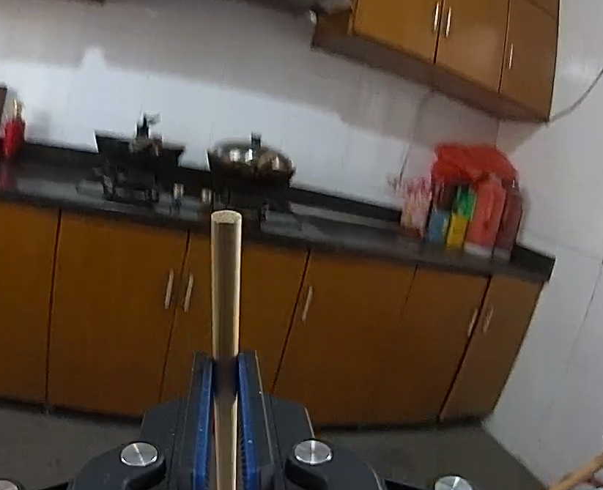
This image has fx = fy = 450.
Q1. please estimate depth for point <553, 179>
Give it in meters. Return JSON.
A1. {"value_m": 1.86}

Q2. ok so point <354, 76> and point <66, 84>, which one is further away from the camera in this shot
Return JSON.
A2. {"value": "point <354, 76>"}

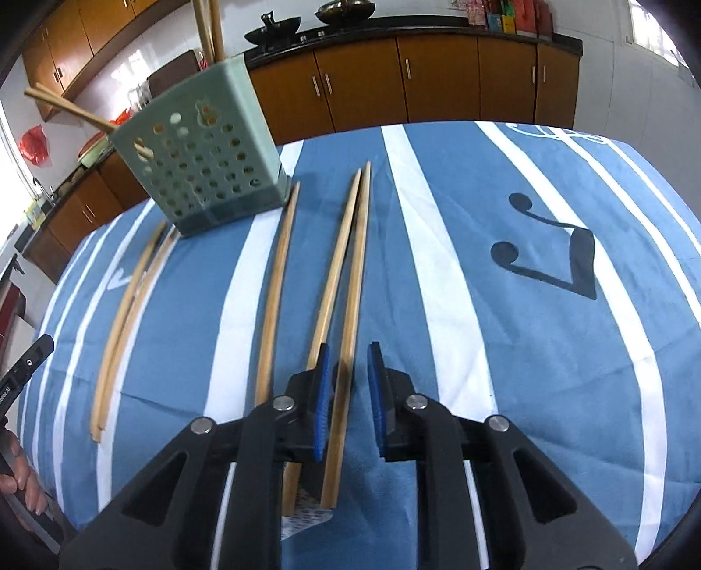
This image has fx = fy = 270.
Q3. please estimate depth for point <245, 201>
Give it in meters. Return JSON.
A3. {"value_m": 0.22}

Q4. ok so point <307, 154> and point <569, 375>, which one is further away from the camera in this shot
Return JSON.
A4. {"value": "point <307, 154>"}

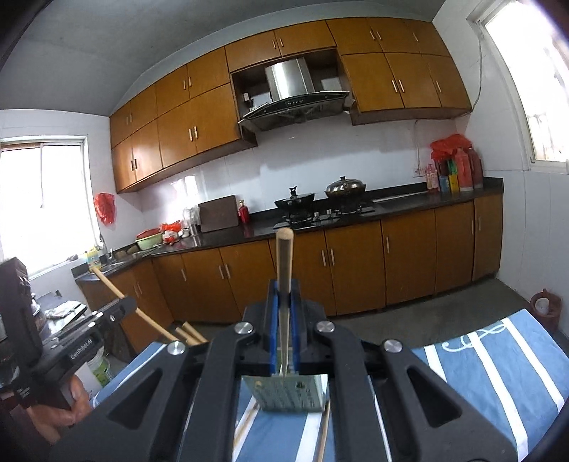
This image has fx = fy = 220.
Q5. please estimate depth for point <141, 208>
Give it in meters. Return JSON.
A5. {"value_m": 2.28}

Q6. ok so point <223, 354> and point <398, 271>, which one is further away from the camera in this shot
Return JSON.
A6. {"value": "point <398, 271>"}

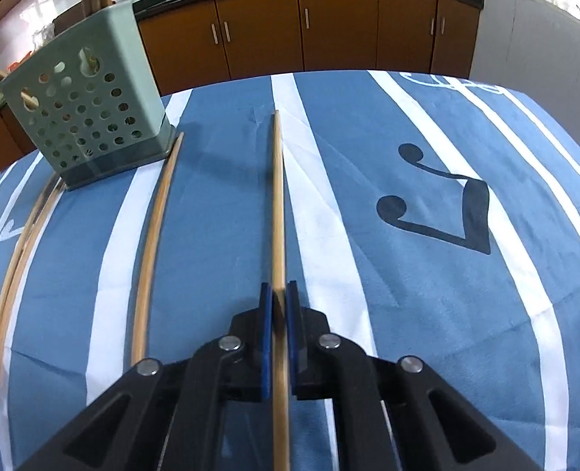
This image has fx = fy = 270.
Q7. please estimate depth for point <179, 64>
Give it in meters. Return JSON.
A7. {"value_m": 1.01}

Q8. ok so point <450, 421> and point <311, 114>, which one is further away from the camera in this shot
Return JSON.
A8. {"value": "point <311, 114>"}

